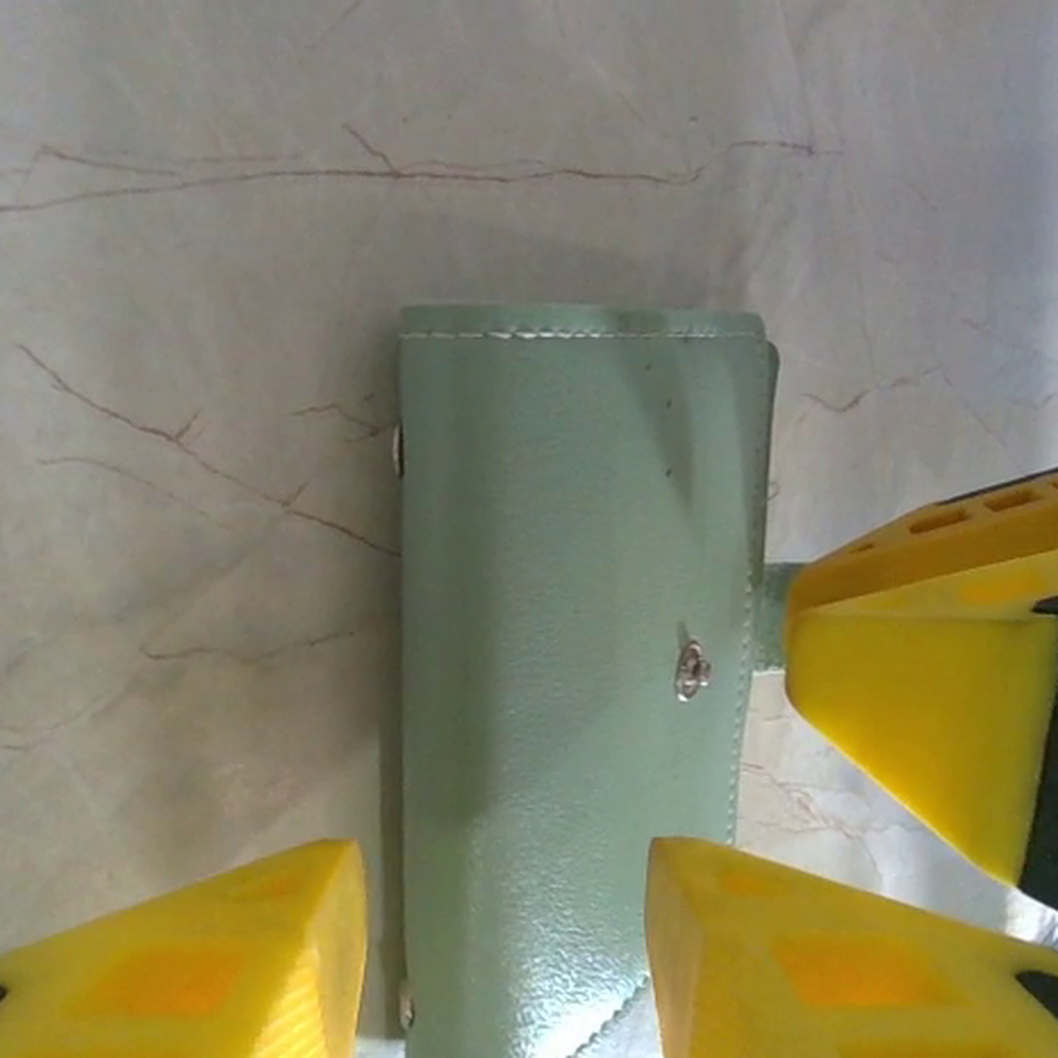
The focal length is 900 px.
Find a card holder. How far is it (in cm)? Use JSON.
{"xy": [556, 592], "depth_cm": 11.0}
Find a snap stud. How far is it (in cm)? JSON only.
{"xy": [692, 665], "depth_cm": 13.3}
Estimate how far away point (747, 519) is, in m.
0.140
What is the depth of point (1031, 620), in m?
0.101
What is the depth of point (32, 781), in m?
0.085
